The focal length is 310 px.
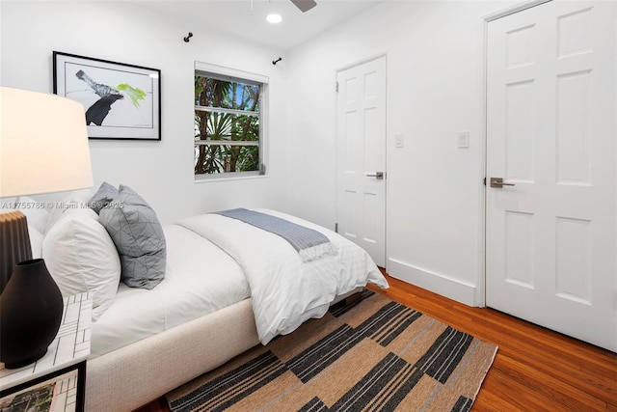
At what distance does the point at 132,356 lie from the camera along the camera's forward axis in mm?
1279

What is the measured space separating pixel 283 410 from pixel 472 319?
4.87 feet

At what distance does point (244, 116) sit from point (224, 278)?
277cm

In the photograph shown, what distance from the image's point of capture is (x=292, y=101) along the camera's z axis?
402cm

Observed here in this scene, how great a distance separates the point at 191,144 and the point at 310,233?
6.41 feet

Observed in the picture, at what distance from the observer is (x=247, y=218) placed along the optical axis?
2.59 meters

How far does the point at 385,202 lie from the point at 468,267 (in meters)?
0.95

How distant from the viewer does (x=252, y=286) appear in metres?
1.66

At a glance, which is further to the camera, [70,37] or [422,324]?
[70,37]

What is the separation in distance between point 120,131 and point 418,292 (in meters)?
3.04

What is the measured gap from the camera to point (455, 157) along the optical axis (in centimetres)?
239

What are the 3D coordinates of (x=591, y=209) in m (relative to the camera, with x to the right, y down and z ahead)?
(1.65, 0.02, 1.79)

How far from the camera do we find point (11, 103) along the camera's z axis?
781 millimetres

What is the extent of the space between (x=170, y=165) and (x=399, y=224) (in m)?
2.39

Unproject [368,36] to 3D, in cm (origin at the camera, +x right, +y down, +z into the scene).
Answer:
(59, -166, 299)

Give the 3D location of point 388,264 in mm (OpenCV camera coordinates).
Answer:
(779, 576, 2990)

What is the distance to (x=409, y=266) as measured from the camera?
278cm

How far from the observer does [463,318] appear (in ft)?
7.09

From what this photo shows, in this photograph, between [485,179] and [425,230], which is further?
[425,230]

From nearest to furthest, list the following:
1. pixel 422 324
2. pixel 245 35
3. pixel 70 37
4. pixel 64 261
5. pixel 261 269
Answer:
pixel 64 261 < pixel 261 269 < pixel 422 324 < pixel 70 37 < pixel 245 35

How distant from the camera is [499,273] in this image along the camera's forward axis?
221cm

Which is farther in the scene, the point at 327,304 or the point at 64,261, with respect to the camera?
the point at 327,304

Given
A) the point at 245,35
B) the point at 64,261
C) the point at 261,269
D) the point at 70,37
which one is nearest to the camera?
the point at 64,261
